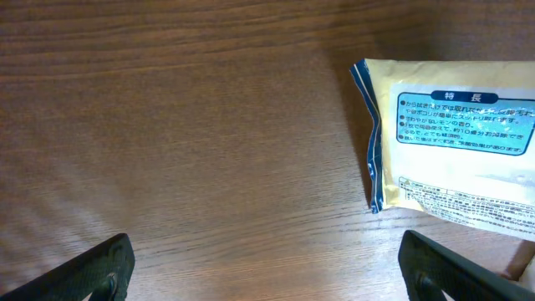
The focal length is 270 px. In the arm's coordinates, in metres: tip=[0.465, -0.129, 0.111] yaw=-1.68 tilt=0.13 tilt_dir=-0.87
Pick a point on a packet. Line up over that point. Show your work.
Packet: pixel (452, 108)
Going straight down, the gripper lands at: (253, 140)
Offset right in the picture ≈ 0.111 m
Offset up in the picture ≈ 0.034 m
Picture right, in the arm's axes = (cos(yaw), sin(yaw)) = (cos(-1.68), sin(-1.68)) = (-0.109, -0.994)
Picture up, in the arm's axes = (-sin(yaw), cos(yaw)) = (0.994, -0.109)
Move = offset right * picture right + offset up * picture up = 0.111 * (-0.109, -0.994) + 0.034 * (0.994, -0.109) = (0.022, -0.114) m
Goal = tip + move = (0.465, -0.129) + (0.022, -0.114) = (0.487, -0.243) m
Distance to move = sqrt(0.022^2 + (-0.114)^2) = 0.116 m
Lined up before the move (within 0.02 m)? 0.116 >= 0.02, so no
